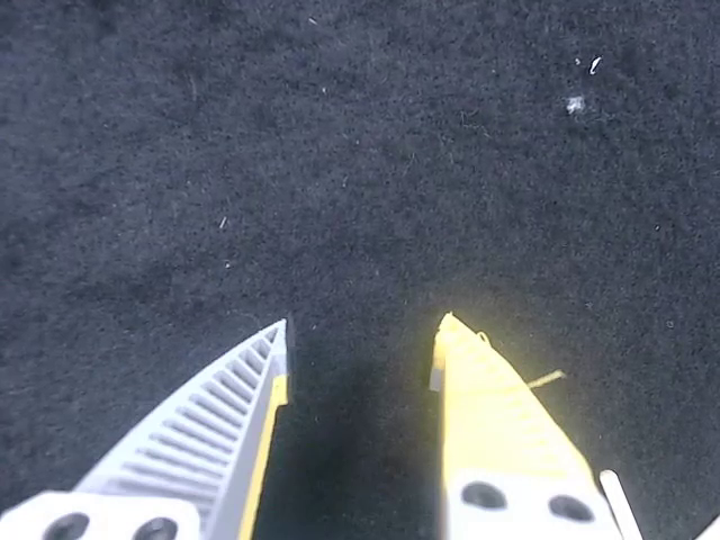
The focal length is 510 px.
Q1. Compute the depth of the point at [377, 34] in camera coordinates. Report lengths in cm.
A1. Looks like 15.4 cm.

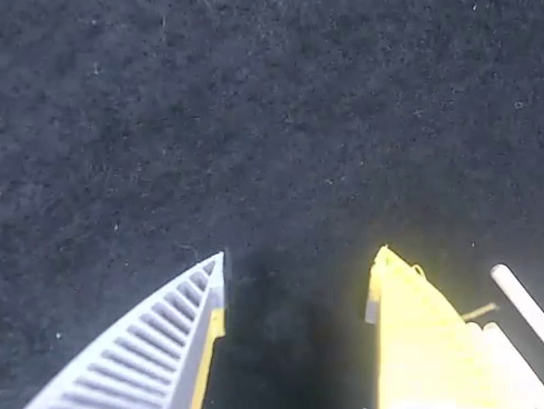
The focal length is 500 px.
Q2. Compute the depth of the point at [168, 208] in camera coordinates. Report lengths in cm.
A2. Looks like 13.8 cm.

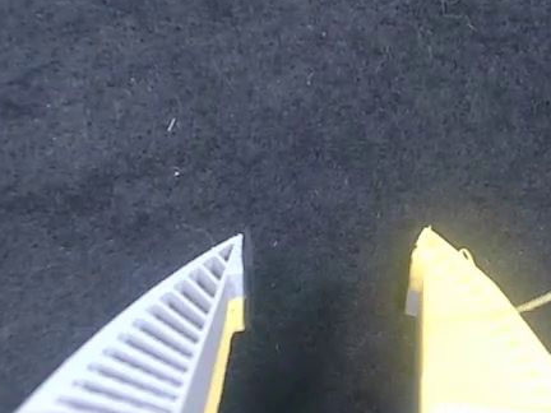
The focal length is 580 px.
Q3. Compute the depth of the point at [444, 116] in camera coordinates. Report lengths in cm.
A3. Looks like 15.7 cm.

